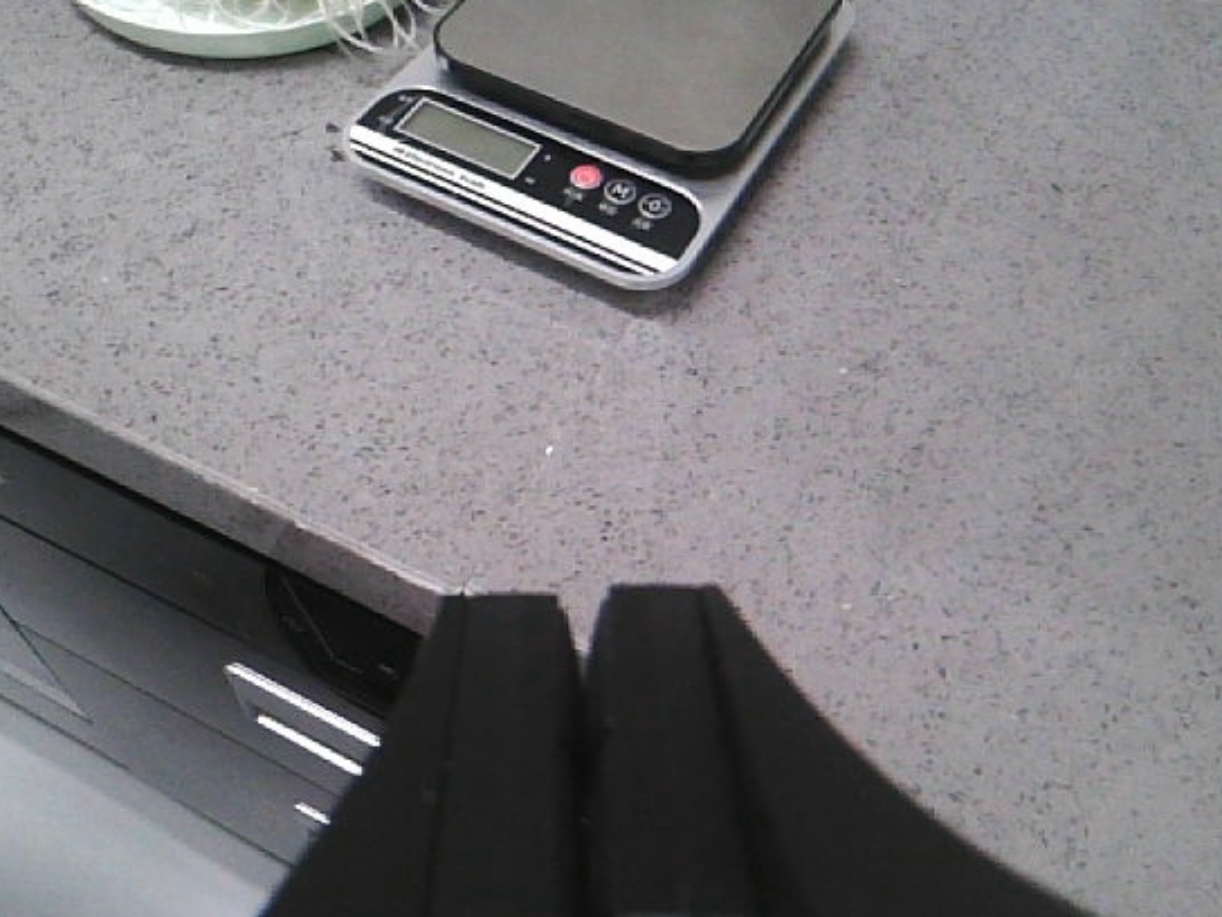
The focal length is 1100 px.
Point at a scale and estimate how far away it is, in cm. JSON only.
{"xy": [605, 93], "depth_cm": 42.7}
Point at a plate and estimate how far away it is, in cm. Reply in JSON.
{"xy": [126, 5], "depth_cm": 48.6}
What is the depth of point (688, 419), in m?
0.377
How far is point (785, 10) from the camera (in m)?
0.462
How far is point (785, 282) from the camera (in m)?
0.417
